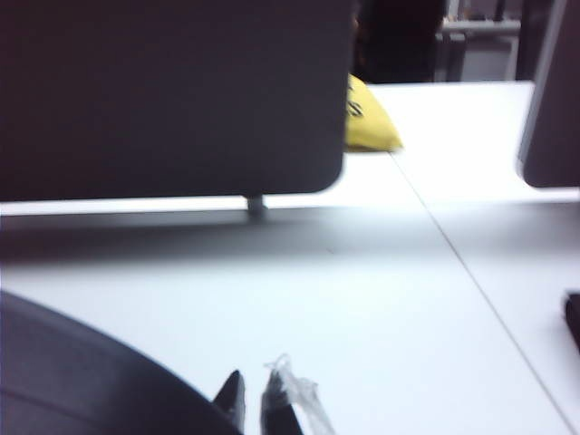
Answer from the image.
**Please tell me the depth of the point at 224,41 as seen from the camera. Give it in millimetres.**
389 mm

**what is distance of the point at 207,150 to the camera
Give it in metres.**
0.438 m

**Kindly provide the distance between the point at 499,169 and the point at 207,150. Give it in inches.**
16.1 in

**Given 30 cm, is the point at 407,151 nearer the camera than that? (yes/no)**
no

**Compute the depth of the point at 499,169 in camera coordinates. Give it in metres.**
0.583 m

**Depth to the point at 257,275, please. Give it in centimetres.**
37.7 cm

